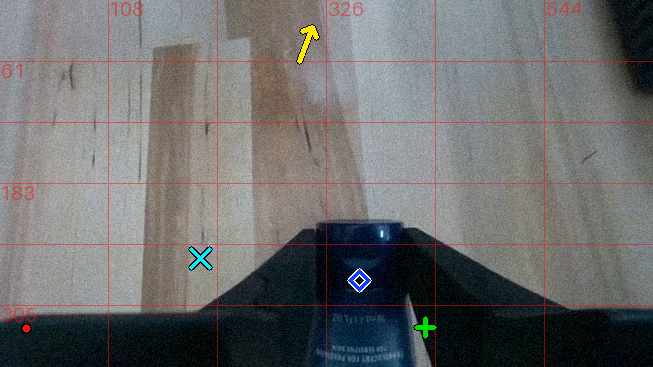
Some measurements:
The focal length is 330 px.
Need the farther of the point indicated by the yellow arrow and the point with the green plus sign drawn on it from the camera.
point indicated by the yellow arrow
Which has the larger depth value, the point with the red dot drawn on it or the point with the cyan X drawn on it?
point with the cyan X drawn on it
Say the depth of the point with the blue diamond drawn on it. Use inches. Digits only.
3.6
